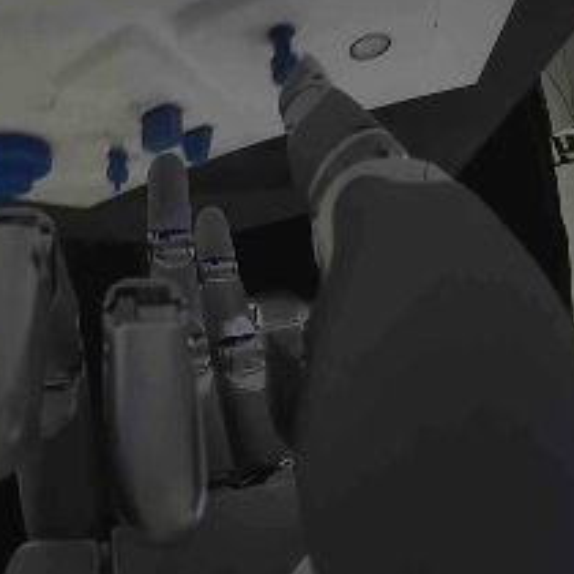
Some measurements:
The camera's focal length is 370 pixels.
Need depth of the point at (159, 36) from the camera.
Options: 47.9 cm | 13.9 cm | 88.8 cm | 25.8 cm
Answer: 13.9 cm
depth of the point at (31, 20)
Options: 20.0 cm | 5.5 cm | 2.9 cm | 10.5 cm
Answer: 10.5 cm
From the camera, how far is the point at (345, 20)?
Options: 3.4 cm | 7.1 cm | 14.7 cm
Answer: 14.7 cm
